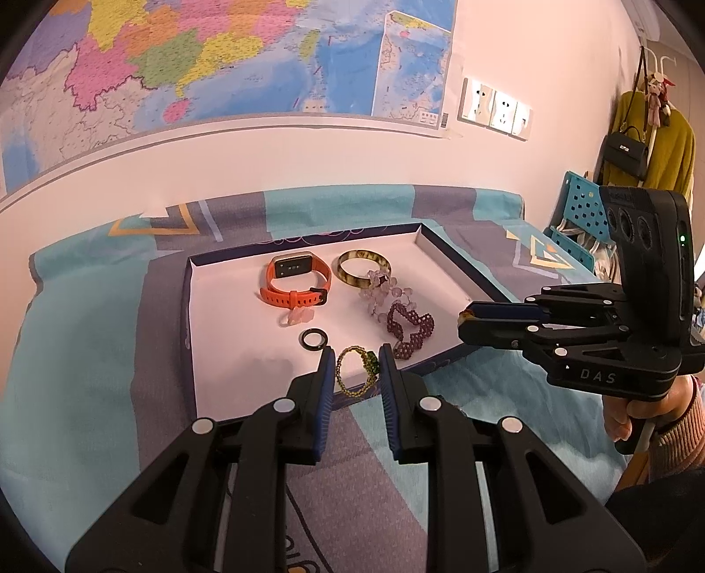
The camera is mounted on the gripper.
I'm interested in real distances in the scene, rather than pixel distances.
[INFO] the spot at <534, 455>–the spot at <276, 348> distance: 0.197 metres
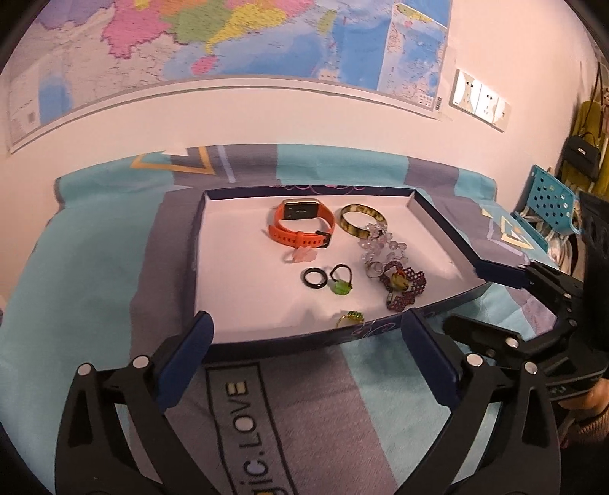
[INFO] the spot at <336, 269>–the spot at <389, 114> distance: 0.314 metres
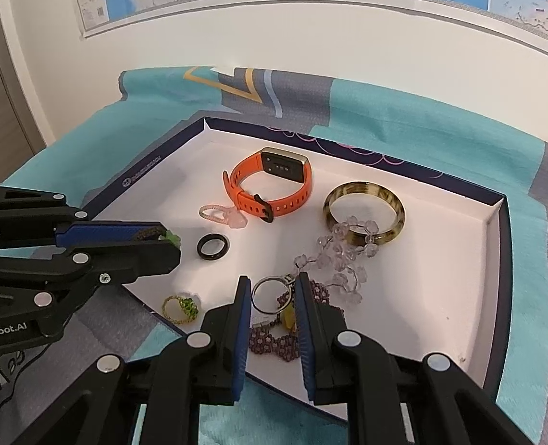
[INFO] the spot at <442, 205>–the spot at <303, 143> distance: 0.132 metres
